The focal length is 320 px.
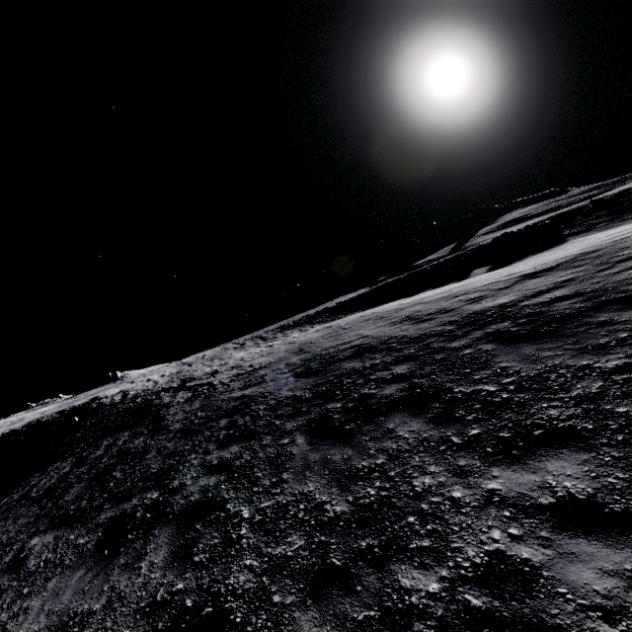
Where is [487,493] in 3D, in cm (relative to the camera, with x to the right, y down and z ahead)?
(173, 179, 319)

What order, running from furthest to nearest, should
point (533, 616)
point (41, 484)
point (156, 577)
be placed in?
point (41, 484) > point (156, 577) > point (533, 616)

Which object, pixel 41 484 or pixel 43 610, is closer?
pixel 43 610

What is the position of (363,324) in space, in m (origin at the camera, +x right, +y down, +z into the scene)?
(2.24, 0.39, 14.80)

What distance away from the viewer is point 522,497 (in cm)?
298

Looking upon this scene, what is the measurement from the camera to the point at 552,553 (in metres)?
2.43

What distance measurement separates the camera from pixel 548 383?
14.5 feet

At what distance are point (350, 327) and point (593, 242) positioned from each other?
421 inches

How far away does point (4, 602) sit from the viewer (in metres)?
5.04

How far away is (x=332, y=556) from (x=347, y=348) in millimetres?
7913

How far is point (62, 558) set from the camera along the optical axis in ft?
18.4

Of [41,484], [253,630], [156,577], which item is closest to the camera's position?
[253,630]

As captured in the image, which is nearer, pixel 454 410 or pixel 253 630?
pixel 253 630

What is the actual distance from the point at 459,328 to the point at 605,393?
4.31 m

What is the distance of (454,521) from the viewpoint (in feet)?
9.99

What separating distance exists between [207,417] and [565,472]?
9.22 metres

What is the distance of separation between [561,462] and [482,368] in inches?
101

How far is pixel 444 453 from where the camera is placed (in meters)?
4.00

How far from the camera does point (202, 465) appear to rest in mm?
6762

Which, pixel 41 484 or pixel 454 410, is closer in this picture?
pixel 454 410

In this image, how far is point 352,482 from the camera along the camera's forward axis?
4.25 meters

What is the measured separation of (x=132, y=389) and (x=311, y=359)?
16.0 m

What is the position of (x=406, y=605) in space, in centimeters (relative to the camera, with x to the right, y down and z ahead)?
(73, 233, 254)
